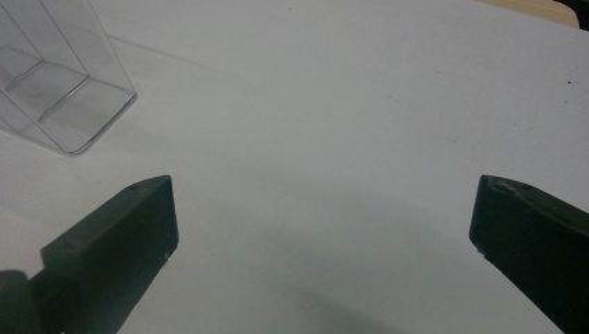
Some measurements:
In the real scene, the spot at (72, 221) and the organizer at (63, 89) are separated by 11cm, point to point.
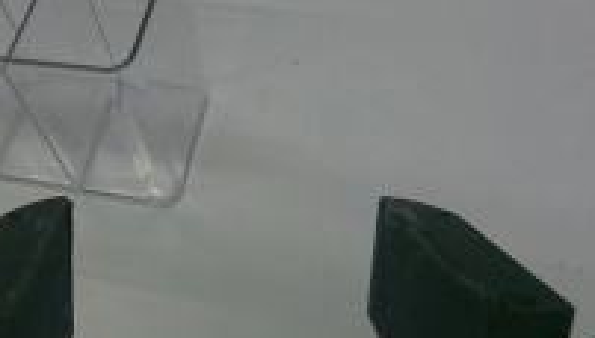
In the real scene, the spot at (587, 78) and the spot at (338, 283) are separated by 13cm, point to point.
